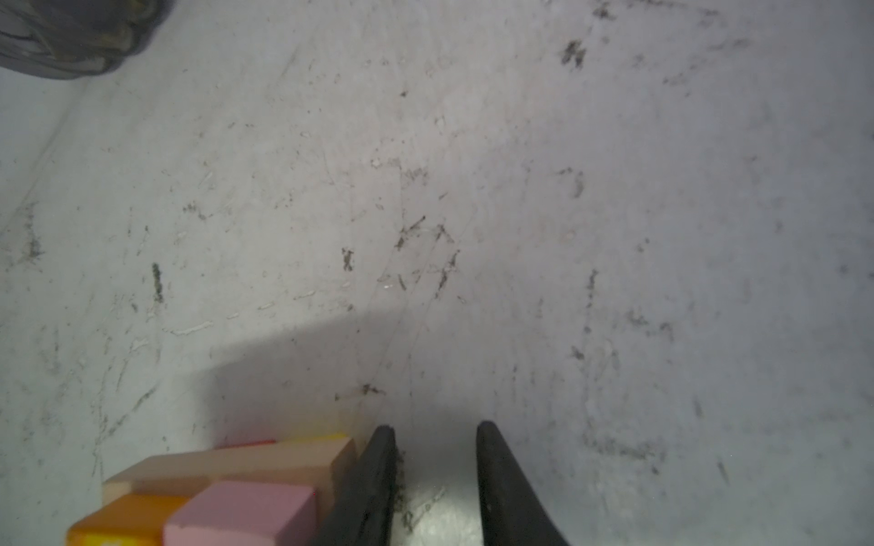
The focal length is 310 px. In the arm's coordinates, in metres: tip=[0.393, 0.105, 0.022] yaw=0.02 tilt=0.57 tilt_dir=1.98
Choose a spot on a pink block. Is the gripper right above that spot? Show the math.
Pink block: pixel (256, 522)
Spot straight below the gripper: (433, 428)
Offset right in the picture ≈ -0.030 m
Offset up in the picture ≈ -0.003 m
Picture right, in the arm's axes = (cos(yaw), sin(yaw)) = (cos(0.02), sin(0.02)) = (1.000, 0.020)
Picture up, in the arm's axes = (-sin(yaw), cos(yaw)) = (-0.020, 1.000)
Move = offset right × picture right + offset up × picture up = -0.030 × (1.000, 0.020) + (-0.003) × (-0.020, 1.000) = (-0.030, -0.004) m
Goal = tip + move = (0.393, 0.105) + (-0.030, -0.004) = (0.363, 0.101) m
Distance to move = √((-0.030)² + (-0.004)²) = 0.030 m
Lined up (within 0.02 m)? 0.030 ≥ 0.02, so no
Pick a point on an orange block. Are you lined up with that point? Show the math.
Orange block: pixel (129, 522)
Spot straight below the gripper: (433, 428)
Offset right in the picture ≈ -0.068 m
Offset up in the picture ≈ -0.011 m
Picture right, in the arm's axes = (cos(yaw), sin(yaw)) = (cos(0.02), sin(0.02)) = (1.000, 0.020)
Picture up, in the arm's axes = (-sin(yaw), cos(yaw)) = (-0.020, 1.000)
Move = offset right × picture right + offset up × picture up = -0.068 × (1.000, 0.020) + (-0.011) × (-0.020, 1.000) = (-0.068, -0.012) m
Goal = tip + move = (0.393, 0.105) + (-0.068, -0.012) = (0.325, 0.093) m
Distance to move = √((-0.068)² + (-0.012)²) = 0.069 m
Lined up (within 0.02 m)? 0.069 ≥ 0.02, so no
